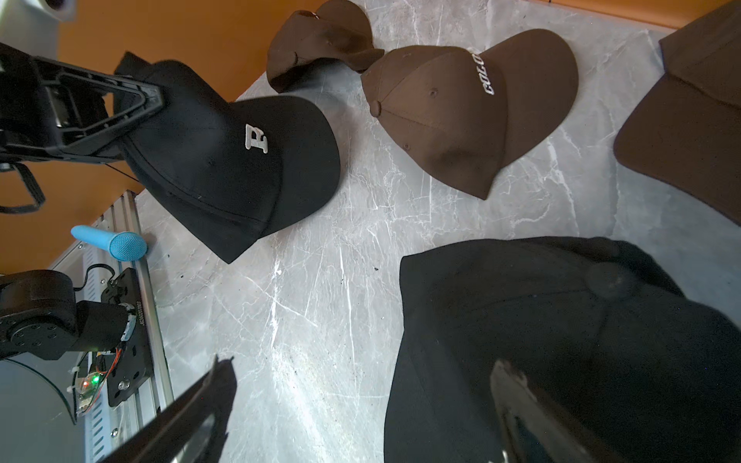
Q1. Which way do we move the brown cap at (464, 108) to line it up with the gripper, right or left in the photo?
a: right
b: left
A1. b

Q2. Which direction, right or left, would a robot push the black cap at (235, 191) to get it to the brown cap at (464, 108)?
a: left
b: right
A2. b

